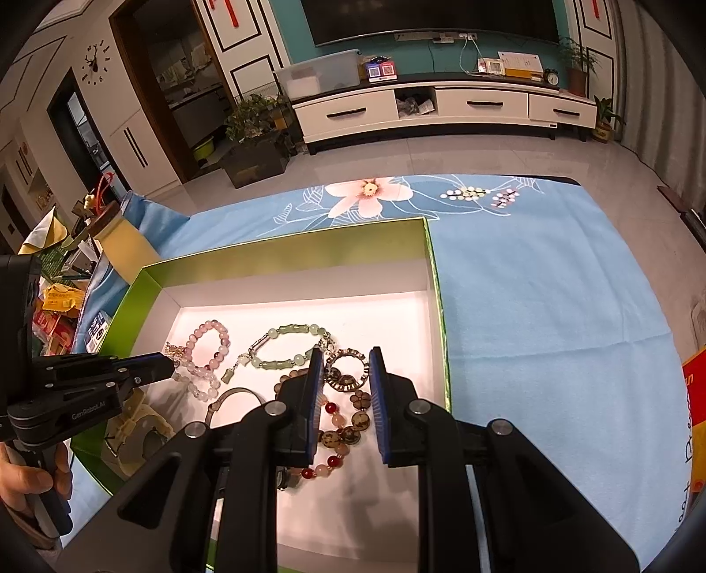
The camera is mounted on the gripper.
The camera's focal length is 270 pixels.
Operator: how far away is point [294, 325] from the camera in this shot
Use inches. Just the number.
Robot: 8.5
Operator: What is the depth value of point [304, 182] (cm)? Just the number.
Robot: 139.3
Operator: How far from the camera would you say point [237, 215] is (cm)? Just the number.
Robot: 37.2
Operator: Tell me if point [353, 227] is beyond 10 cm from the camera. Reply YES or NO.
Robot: YES
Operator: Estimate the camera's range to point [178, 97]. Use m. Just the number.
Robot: 2.354
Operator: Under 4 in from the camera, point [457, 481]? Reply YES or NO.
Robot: YES
